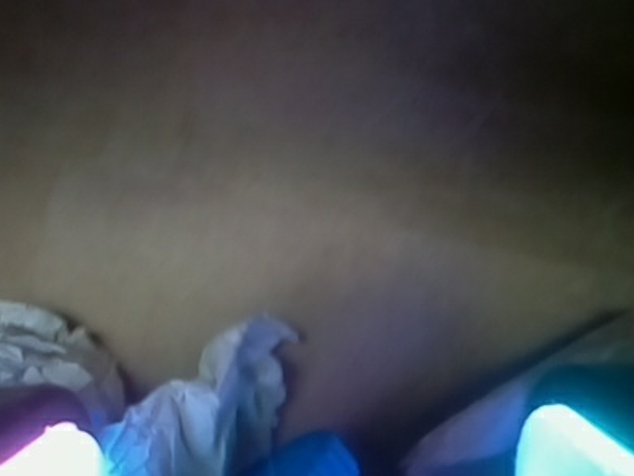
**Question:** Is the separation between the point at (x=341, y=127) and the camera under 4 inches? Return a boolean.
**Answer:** True

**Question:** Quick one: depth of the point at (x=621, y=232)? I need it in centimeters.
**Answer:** 8.3 centimeters

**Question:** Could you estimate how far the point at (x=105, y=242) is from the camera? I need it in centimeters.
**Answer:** 8.3 centimeters

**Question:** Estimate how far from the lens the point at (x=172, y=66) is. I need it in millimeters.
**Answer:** 80 millimeters

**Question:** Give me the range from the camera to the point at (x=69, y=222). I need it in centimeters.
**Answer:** 8.2 centimeters

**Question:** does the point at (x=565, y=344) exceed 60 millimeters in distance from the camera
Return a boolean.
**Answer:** True

